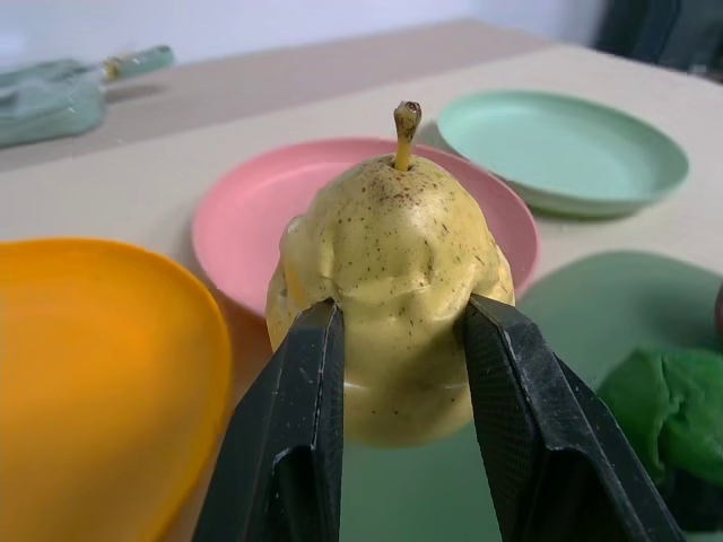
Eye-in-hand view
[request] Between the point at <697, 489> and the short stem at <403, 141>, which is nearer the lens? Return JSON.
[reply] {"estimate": "short stem at <403, 141>"}
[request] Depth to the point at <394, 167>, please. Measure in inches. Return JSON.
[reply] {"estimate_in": 4.0}
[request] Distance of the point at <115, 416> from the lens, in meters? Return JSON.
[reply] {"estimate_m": 0.173}
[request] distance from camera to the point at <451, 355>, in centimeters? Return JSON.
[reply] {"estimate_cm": 9.7}
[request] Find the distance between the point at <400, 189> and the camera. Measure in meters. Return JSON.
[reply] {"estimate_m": 0.096}
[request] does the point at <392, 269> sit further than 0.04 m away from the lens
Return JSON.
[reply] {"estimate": true}
